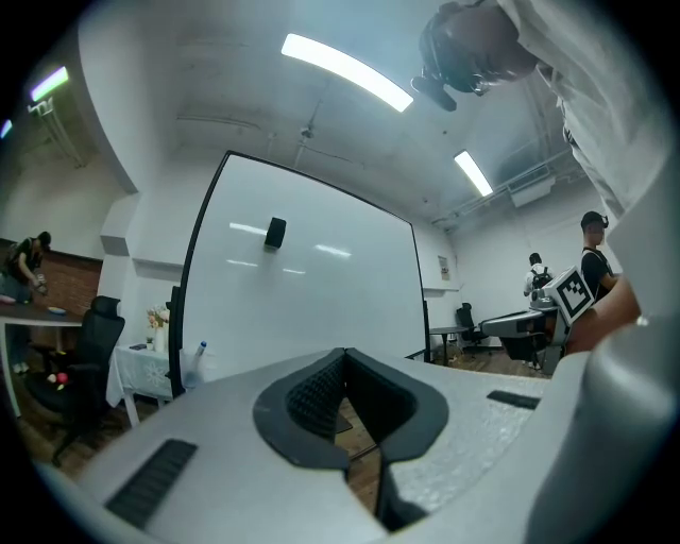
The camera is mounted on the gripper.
How far back from the lens is the whiteboard at pixel (309, 277)? Use centimetres.

58.4 cm.

Between the spot at (255, 257) and the spot at (356, 184), which is at greater depth?

The spot at (356, 184).

distance from camera to the spot at (260, 320)? Use centimetres.

45.9 cm.

Which is the more faraway one, the spot at (452, 316) or the spot at (420, 338)?

The spot at (452, 316).

Say which is more distant from the camera: the spot at (292, 346) or the spot at (403, 181).

The spot at (403, 181).

What's the as-the-crow-flies distance from the spot at (403, 181) to the whiteboard at pixel (309, 277)? Use centimetres.

279.4 cm.

